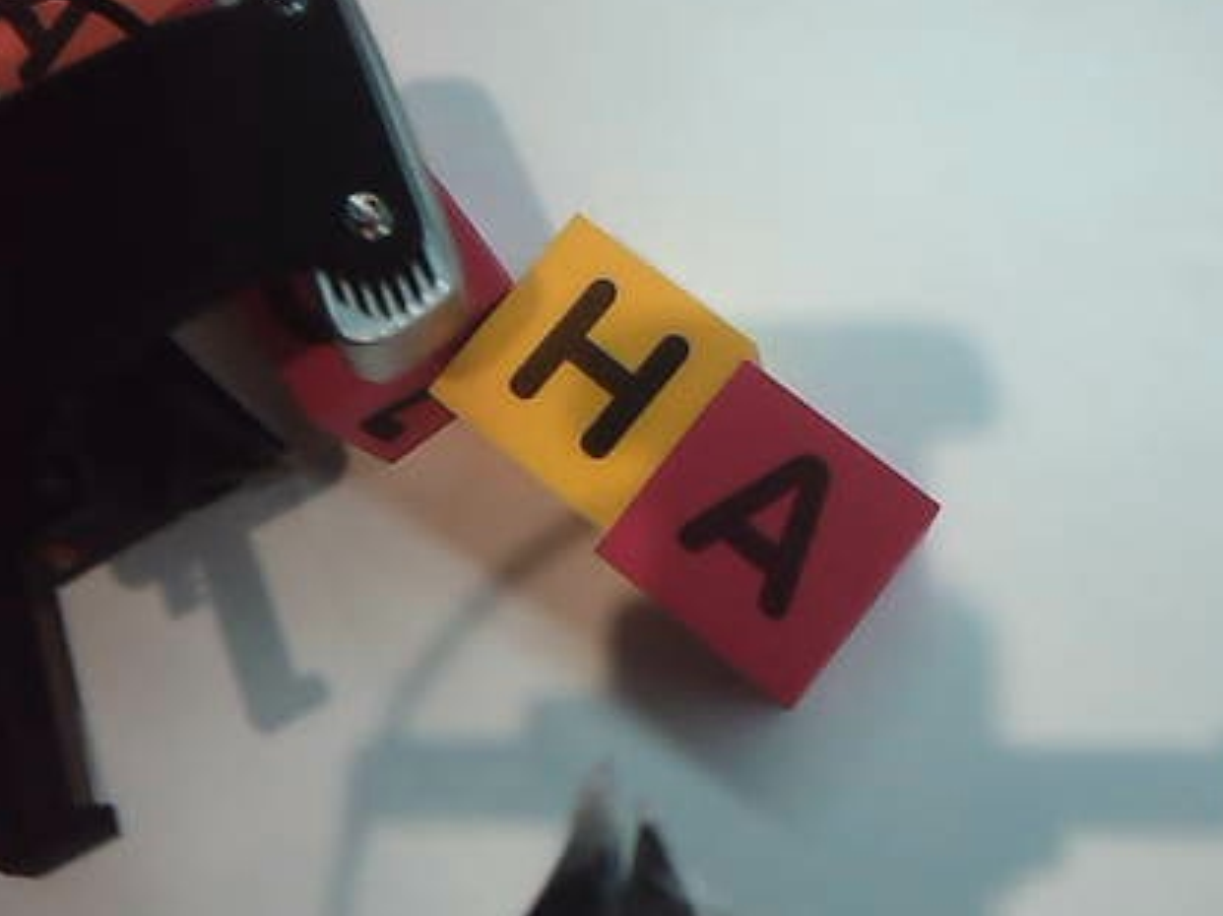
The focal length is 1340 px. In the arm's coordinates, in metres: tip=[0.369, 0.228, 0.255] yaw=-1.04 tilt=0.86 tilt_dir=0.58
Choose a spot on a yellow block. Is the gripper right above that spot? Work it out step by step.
Yellow block: at (592, 409)
Going straight down, the gripper lands at: (775, 794)
Error right in the picture ~ -0.036 m
Error up in the picture ~ 0.075 m
Picture right, in the arm's axes = (cos(yaw), sin(yaw)) = (cos(-1.04), sin(-1.04)) = (0.506, -0.862)
Picture up, in the arm's axes = (-sin(yaw), cos(yaw)) = (0.862, 0.506)
Move = error right * picture right + error up * picture up = -0.036 * (0.506, -0.862) + 0.075 * (0.862, 0.506) = (0.046, 0.069) m
Goal = tip + move = (0.369, 0.228) + (0.046, 0.069) = (0.415, 0.297) m
Length of the move = sqrt(0.046**2 + 0.069**2) = 0.083 m
Lined up (within 0.02 m)? 0.083 >= 0.02, so no
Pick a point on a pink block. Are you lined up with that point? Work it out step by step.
Pink block: at (769, 530)
Going straight down, the gripper lands at: (775, 794)
Error right in the picture ~ 0.001 m
Error up in the picture ~ 0.051 m
Picture right, in the arm's axes = (cos(yaw), sin(yaw)) = (cos(-1.04), sin(-1.04)) = (0.506, -0.862)
Picture up, in the arm's axes = (-sin(yaw), cos(yaw)) = (0.862, 0.506)
Move = error right * picture right + error up * picture up = 0.001 * (0.506, -0.862) + 0.051 * (0.862, 0.506) = (0.044, 0.025) m
Goal = tip + move = (0.369, 0.228) + (0.044, 0.025) = (0.413, 0.253) m
Length of the move = sqrt(0.044**2 + 0.025**2) = 0.051 m
Lined up (within 0.02 m)? 0.051 >= 0.02, so no
